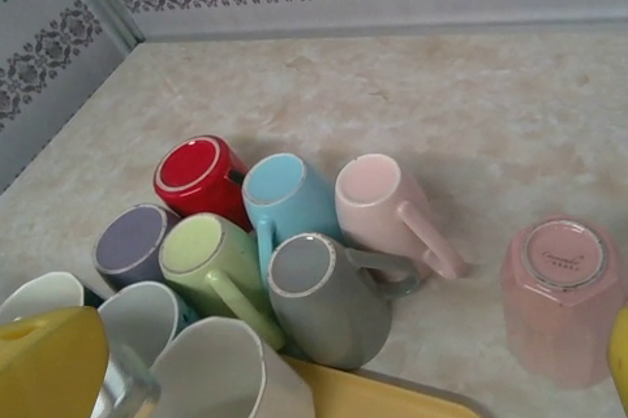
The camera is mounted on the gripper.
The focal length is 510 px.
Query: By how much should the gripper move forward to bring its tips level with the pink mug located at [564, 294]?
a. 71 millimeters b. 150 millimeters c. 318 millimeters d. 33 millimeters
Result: b
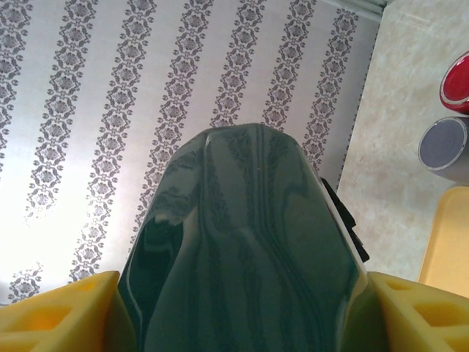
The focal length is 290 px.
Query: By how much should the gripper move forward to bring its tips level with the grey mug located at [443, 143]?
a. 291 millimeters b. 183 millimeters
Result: a
